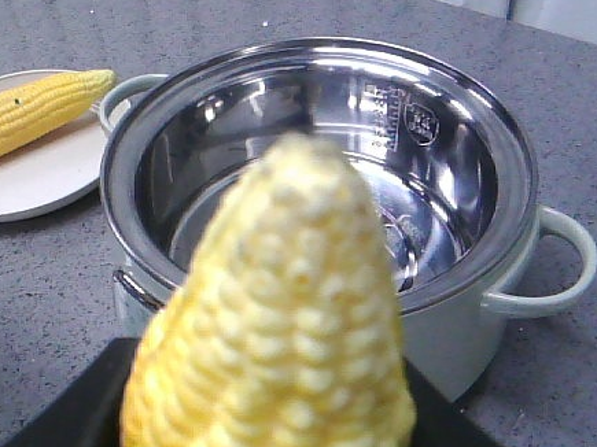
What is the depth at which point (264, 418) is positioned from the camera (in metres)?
0.08

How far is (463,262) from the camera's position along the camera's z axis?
328 mm

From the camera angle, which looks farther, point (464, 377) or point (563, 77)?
point (563, 77)

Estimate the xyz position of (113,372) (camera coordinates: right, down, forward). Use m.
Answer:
(-0.027, 0.022, 0.099)

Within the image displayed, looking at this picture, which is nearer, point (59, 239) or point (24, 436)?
point (24, 436)

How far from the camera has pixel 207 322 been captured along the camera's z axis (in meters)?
0.08

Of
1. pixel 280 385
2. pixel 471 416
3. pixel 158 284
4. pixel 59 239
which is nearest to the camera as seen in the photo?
pixel 280 385

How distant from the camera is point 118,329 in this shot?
458 millimetres

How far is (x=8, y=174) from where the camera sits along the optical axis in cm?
57.3

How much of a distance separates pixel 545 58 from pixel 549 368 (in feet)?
1.12

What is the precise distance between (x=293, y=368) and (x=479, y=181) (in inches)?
13.22

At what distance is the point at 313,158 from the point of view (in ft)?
0.27

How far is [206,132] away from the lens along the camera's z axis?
1.476 feet

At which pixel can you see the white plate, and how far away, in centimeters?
[41, 177], 57.0 centimeters

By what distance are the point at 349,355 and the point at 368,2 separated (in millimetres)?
720

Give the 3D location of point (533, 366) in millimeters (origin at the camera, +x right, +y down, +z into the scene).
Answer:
(144, 88, 433)

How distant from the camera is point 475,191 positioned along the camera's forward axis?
39.8 cm

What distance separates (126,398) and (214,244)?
0.03 meters
